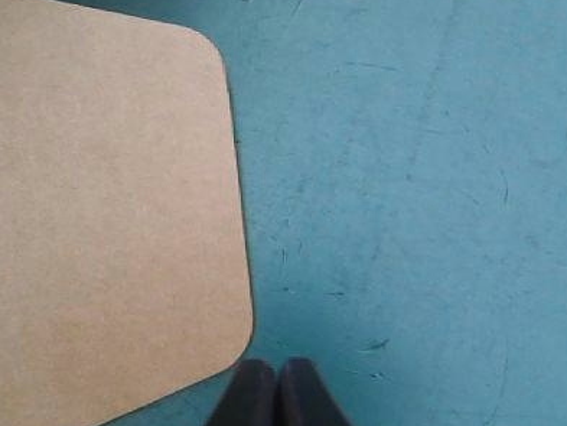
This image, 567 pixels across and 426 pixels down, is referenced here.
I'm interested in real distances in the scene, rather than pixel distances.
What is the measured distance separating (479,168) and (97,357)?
0.154 meters

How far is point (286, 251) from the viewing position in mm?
261

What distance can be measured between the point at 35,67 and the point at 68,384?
116 millimetres

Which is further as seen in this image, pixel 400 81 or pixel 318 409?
pixel 400 81

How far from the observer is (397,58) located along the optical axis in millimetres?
271

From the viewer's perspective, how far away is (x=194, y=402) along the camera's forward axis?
0.253m

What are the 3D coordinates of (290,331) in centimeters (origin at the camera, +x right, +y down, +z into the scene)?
(0.3, 4.3, 25.8)

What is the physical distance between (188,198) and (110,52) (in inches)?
2.48

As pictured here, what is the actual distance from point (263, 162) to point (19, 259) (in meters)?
0.095

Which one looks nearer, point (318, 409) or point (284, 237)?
point (318, 409)

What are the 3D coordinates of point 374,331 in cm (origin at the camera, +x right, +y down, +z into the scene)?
(3.3, 4.3, 25.8)

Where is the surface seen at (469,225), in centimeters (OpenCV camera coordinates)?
(6.8, 0.5, 26.2)

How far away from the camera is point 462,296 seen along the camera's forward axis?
0.259 metres

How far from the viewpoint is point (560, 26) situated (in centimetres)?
27.2

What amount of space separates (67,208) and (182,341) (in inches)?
2.50

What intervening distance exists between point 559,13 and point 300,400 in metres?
0.223

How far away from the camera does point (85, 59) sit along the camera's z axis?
0.265 m

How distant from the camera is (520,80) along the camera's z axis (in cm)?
26.9

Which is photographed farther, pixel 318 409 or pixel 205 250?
pixel 205 250

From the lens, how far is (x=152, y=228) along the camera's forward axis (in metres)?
0.256

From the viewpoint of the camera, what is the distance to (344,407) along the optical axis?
0.255 meters
